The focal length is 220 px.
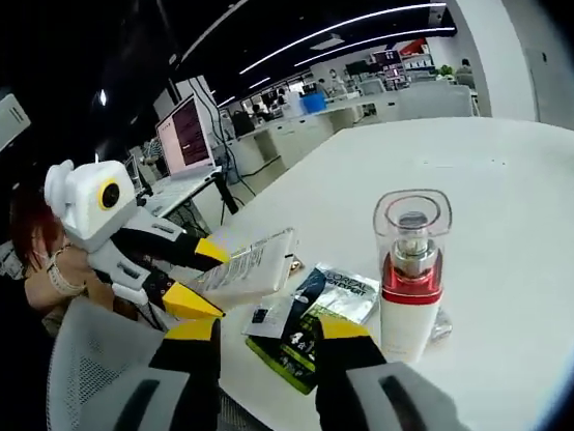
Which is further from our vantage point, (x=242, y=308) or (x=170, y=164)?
(x=170, y=164)

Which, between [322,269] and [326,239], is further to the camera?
[326,239]

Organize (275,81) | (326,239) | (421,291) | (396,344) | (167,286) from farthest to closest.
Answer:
(275,81), (326,239), (167,286), (396,344), (421,291)

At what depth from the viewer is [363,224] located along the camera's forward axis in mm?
363

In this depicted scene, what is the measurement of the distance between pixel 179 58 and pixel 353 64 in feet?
17.214

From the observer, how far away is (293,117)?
282.4 cm

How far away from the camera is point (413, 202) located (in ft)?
0.310

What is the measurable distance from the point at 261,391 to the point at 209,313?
0.389 feet

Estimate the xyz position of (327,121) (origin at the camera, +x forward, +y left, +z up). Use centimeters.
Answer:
(269.5, -56.0, 124.5)

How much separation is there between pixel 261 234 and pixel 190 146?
382 millimetres

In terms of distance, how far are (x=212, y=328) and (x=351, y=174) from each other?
0.532m

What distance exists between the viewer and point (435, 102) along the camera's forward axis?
89.5cm

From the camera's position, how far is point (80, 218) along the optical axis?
115mm

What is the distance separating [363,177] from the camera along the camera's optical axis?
515 millimetres

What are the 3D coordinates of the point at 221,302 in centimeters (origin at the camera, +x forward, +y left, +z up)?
(14.9, 4.8, -6.5)

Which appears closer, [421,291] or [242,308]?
[421,291]

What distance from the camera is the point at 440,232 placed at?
0.077m

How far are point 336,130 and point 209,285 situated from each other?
3063 mm

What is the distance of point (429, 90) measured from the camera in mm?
903

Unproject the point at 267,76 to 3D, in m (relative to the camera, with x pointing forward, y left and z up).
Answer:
(4.705, 0.412, 3.525)

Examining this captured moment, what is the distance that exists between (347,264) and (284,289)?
97 mm

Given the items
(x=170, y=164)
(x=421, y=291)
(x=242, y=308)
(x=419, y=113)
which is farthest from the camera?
(x=419, y=113)

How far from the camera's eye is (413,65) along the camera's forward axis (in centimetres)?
339.1
